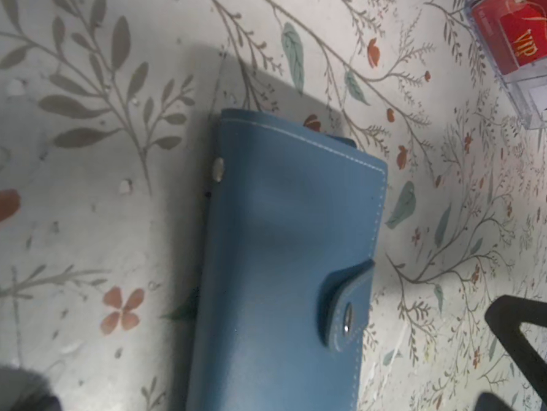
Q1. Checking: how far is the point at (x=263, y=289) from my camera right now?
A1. The depth is 4.4 in.

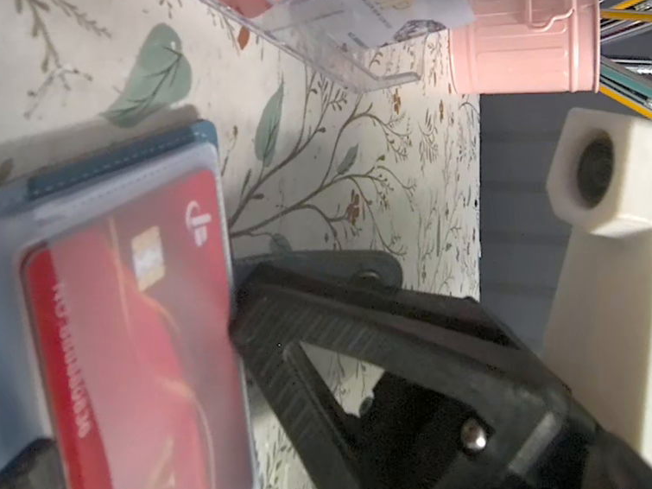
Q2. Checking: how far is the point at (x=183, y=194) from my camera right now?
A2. The depth is 5.2 in.

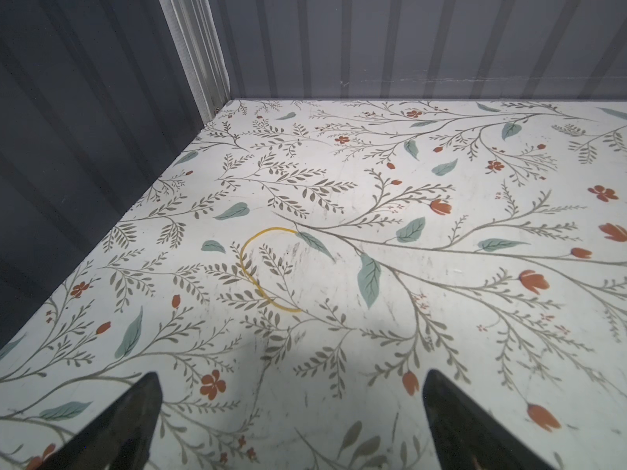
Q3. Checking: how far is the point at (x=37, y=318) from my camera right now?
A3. The depth is 6.9 in.

